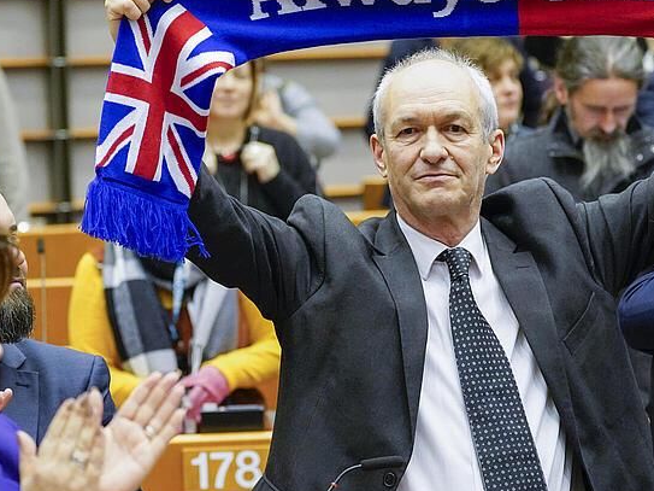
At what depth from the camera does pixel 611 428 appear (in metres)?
4.77

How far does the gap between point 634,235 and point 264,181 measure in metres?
2.46

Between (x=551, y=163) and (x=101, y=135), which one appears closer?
(x=101, y=135)

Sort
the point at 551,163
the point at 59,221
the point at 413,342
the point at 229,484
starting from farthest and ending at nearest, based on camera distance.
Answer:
the point at 59,221 > the point at 551,163 > the point at 229,484 > the point at 413,342

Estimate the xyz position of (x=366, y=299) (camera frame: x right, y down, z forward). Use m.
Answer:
(0.07, 0.10, 4.71)

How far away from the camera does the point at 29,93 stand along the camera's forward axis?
13298 millimetres

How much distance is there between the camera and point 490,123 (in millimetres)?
5041

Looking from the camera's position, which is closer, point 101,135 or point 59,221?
point 101,135

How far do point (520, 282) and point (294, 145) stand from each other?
3100 mm

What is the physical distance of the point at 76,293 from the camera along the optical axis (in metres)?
6.89

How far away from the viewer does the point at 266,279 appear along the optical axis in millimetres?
4573

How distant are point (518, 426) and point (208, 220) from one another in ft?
2.19

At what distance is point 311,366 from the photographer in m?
4.64

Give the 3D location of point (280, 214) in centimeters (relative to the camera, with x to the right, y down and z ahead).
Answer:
(-14, -9, 751)

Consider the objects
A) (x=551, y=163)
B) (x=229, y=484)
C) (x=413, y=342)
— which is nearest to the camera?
(x=413, y=342)

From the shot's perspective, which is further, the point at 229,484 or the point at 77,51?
the point at 77,51

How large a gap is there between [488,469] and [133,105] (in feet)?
3.08

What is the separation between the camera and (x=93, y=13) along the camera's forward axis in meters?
13.3

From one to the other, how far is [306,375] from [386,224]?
0.52 m

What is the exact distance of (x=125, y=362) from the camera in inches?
267

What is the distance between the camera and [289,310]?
184 inches

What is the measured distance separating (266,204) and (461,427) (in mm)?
2955

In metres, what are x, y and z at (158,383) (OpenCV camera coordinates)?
(-0.23, 0.19, 3.49)
